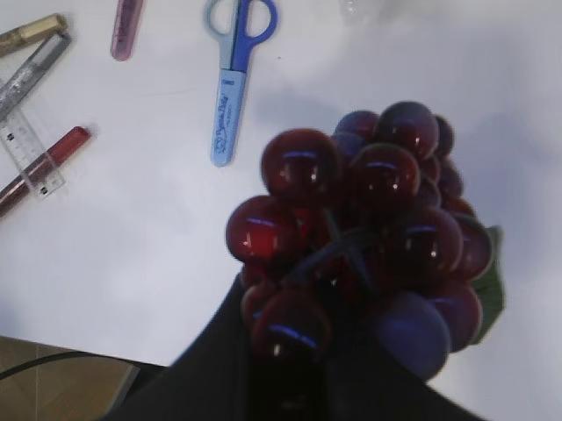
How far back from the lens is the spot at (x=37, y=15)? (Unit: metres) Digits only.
0.341
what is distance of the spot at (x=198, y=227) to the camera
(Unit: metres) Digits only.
0.322
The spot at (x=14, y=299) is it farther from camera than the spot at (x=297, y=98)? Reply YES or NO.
YES.
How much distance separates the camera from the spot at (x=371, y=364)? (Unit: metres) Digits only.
0.074
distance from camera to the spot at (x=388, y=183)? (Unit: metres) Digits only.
0.104
